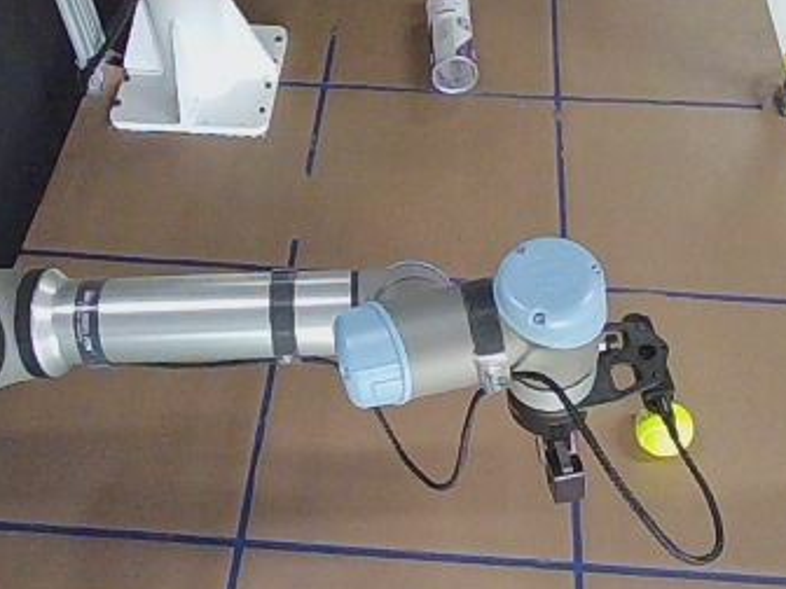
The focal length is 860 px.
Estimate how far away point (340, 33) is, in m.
1.561
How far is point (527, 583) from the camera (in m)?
0.994
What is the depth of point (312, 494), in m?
1.057
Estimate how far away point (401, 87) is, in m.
1.475
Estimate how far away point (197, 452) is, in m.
1.087
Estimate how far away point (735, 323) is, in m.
1.205
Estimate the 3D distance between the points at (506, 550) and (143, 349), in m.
0.509
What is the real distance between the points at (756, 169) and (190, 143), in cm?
90.5
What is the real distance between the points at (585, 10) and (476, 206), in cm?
52.6
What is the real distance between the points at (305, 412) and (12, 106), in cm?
74.6
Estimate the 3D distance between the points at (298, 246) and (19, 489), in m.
0.494
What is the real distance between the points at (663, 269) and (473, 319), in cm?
74.0
